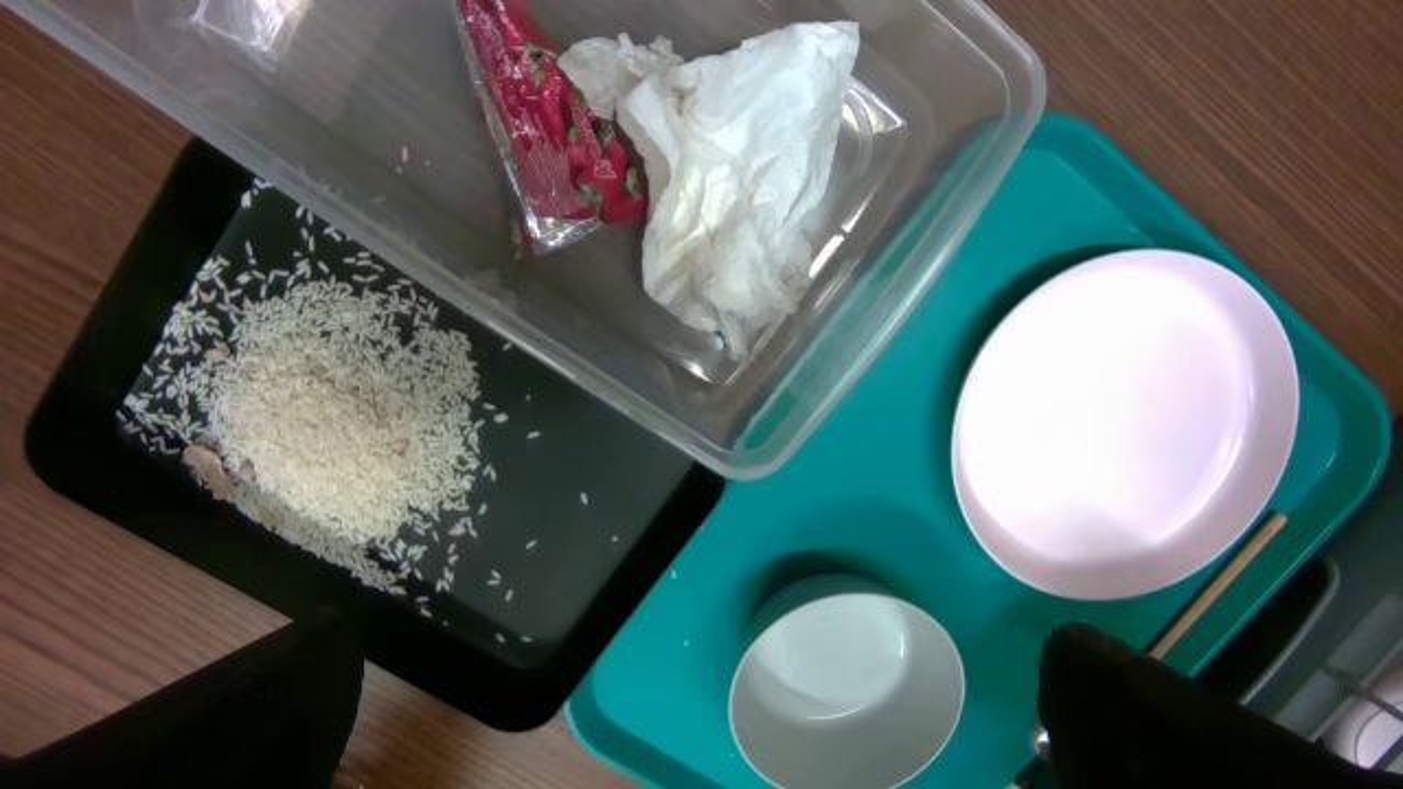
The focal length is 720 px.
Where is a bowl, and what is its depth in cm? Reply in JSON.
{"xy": [849, 671], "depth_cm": 40.5}
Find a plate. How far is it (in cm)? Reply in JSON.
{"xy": [1127, 408], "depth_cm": 38.2}
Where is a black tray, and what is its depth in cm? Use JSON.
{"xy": [509, 687], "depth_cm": 38.6}
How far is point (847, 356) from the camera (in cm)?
27.2
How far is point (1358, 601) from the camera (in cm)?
37.3
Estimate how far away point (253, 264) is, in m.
0.336
